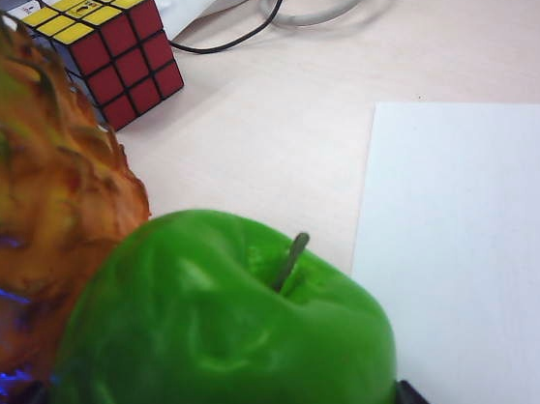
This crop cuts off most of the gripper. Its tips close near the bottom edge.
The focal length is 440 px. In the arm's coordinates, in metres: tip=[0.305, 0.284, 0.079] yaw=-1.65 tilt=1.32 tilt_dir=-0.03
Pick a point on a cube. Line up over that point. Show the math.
Cube: at (105, 29)
Spot straight below the gripper: (220, 387)
Gap right in the picture ≈ -0.077 m
Gap up in the picture ≈ 0.191 m
Picture right, in the arm's axes = (cos(yaw), sin(yaw)) = (cos(-1.65), sin(-1.65)) = (-0.079, -0.997)
Picture up, in the arm's axes = (-sin(yaw), cos(yaw)) = (0.997, -0.079)
Move = gap right × picture right + gap up × picture up = -0.077 × (-0.079, -0.997) + 0.191 × (0.997, -0.079) = (0.197, 0.062) m
New position = tip + move = (0.305, 0.284) + (0.197, 0.062) = (0.502, 0.346) m
Distance to move = √(0.197² + 0.062²) = 0.207 m
Lined up already (within 0.02 m)? 0.207 ≥ 0.02, so no
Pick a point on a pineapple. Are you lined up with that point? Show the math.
Pineapple: at (45, 193)
Spot straight below the gripper: (220, 387)
Gap right in the picture ≈ -0.037 m
Gap up in the picture ≈ 0.034 m
Picture right, in the arm's axes = (cos(yaw), sin(yaw)) = (cos(-1.65), sin(-1.65)) = (-0.079, -0.997)
Picture up, in the arm's axes = (-sin(yaw), cos(yaw)) = (0.997, -0.079)
Move = gap right × picture right + gap up × picture up = -0.037 × (-0.079, -0.997) + 0.034 × (0.997, -0.079) = (0.037, 0.034) m
New position = tip + move = (0.305, 0.284) + (0.037, 0.034) = (0.342, 0.318) m
Distance to move = √(0.037² + 0.034²) = 0.050 m
Lined up (within 0.02 m)? 0.050 ≥ 0.02, so no
